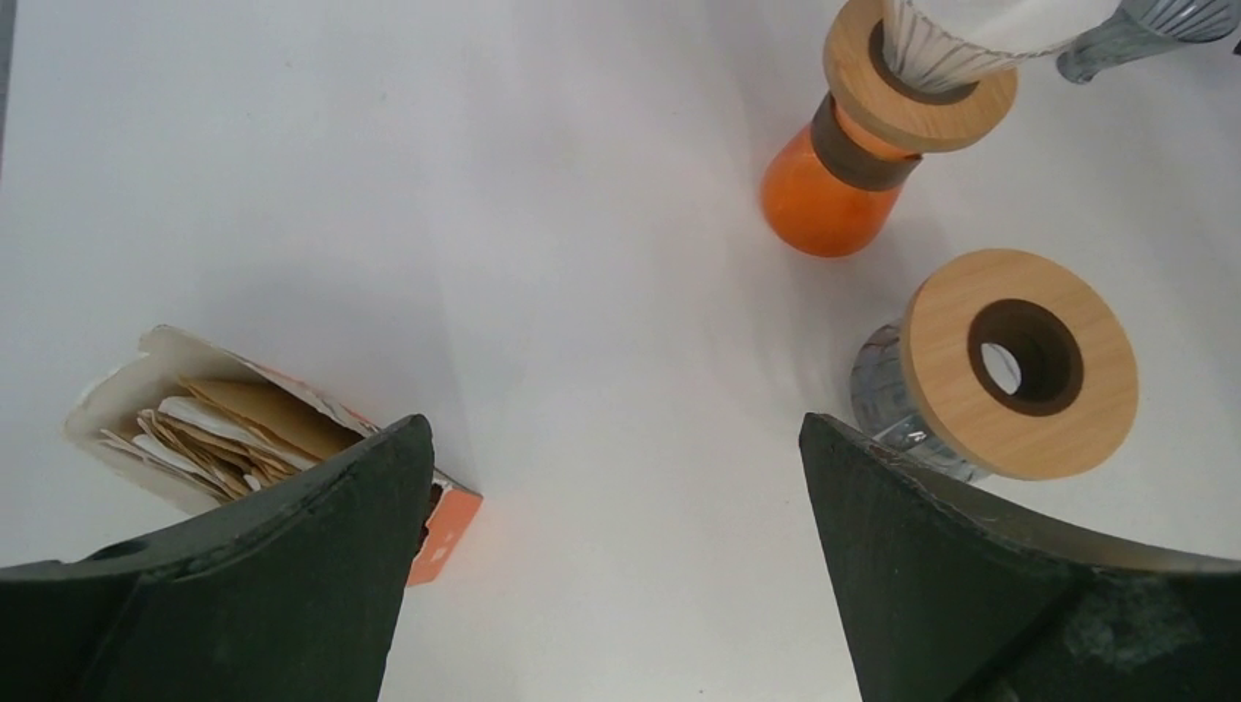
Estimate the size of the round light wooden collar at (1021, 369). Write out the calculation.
Physical size ~ 11.9 cm
Opposite edges: (930, 278), (1108, 456)
Apparent size = sqrt((1108 - 930)**2 + (456 - 278)**2) = 252 px
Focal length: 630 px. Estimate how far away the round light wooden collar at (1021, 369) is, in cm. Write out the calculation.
Depth = focal length * physical size / apparent size = 630 * 11.9 / 252 = 29.8 cm
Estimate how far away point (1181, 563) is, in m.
0.062
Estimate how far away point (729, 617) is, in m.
0.363
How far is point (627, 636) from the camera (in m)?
0.355
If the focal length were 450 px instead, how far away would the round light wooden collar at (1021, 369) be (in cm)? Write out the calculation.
Depth = focal length * physical size / apparent size = 450 * 11.9 / 252 = 21.2 cm
